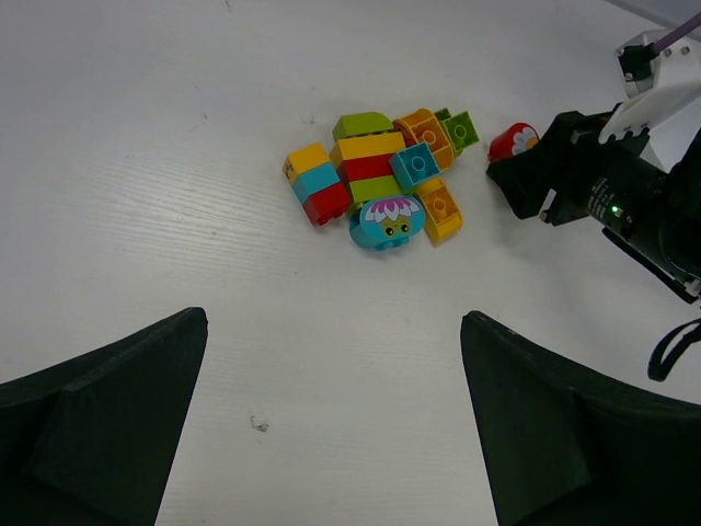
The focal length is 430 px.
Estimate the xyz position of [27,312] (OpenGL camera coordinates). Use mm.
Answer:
(-229, -31, -305)

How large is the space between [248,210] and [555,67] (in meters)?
0.408

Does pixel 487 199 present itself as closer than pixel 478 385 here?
No

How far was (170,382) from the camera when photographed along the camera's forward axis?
0.394 ft

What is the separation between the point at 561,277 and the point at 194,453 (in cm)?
39.2

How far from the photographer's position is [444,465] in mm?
381

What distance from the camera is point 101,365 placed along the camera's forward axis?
92 mm

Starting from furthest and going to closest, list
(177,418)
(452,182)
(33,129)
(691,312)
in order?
(691,312), (452,182), (33,129), (177,418)

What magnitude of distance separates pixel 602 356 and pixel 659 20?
0.476 meters

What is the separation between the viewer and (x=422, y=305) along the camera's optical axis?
1.313ft

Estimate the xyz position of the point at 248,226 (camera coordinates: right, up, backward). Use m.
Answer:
(-0.083, 0.037, -0.364)

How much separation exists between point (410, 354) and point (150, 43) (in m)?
0.354

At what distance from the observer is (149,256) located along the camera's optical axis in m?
0.336

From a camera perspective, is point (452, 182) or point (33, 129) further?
point (452, 182)

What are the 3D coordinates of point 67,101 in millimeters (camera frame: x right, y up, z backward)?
(-222, 134, -336)

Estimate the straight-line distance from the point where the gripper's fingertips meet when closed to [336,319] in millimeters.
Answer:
225

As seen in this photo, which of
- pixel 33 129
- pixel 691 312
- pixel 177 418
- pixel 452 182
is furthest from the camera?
pixel 691 312

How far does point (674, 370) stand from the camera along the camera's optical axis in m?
0.482

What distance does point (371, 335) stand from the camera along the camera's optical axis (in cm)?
38.0

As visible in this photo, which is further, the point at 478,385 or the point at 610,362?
the point at 610,362

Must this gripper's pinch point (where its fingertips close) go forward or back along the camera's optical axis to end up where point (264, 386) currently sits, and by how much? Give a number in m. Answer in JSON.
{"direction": "forward", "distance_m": 0.196}

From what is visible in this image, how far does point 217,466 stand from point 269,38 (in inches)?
14.75

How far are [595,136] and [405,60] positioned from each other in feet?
0.673

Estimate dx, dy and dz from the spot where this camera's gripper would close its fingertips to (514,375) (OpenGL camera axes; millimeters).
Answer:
(45, -8, 49)

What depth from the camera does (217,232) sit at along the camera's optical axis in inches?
13.97

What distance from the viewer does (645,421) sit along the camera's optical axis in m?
0.056

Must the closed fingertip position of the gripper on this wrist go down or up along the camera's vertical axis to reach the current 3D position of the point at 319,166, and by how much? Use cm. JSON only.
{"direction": "up", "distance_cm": 10.3}
